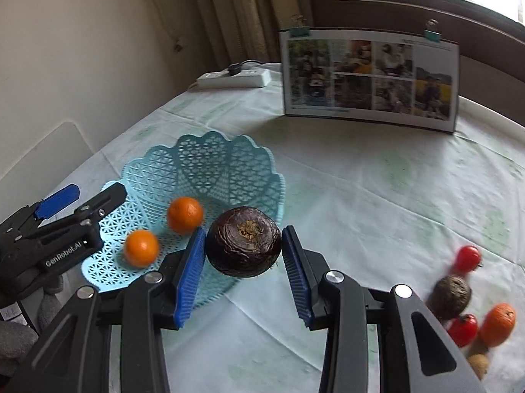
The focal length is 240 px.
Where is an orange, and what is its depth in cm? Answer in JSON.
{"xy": [185, 213], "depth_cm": 22.9}
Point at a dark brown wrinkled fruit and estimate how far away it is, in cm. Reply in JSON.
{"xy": [242, 240], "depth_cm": 11.5}
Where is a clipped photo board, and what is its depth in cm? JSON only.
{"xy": [378, 76], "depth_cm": 28.4}
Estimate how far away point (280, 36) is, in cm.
32.4
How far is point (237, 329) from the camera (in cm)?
16.1
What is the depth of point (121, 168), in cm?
38.2
